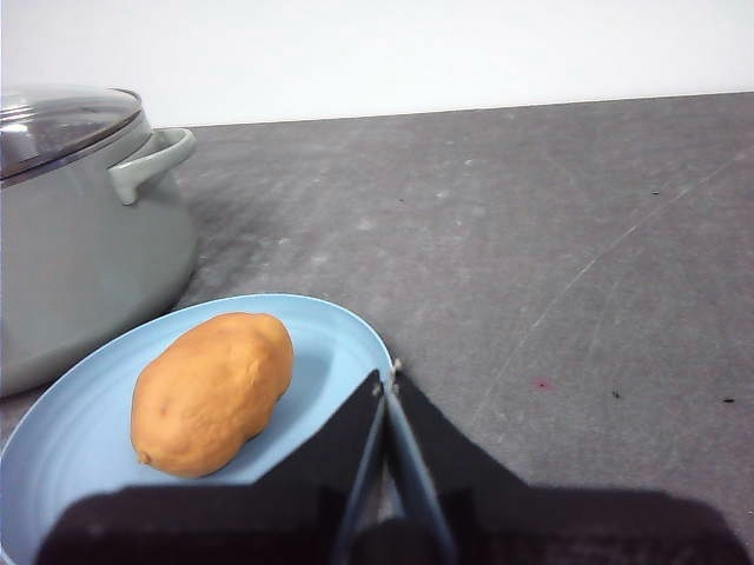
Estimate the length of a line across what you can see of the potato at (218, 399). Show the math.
Physical span ≈ 6.1 cm
Opposite edges: (169, 347), (252, 436)
Span in the image = sqrt((252 - 169)^2 + (436 - 347)^2) = 122 px
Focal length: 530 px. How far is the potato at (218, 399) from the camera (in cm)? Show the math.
Depth = focal length * physical span / span in the image = 530 * 6.1 / 122 = 26.5 cm
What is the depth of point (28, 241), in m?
0.291
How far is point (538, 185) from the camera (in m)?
0.504
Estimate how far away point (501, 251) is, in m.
0.414
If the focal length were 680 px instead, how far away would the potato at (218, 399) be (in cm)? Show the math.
Depth = focal length * physical span / span in the image = 680 * 6.1 / 122 = 34.0 cm
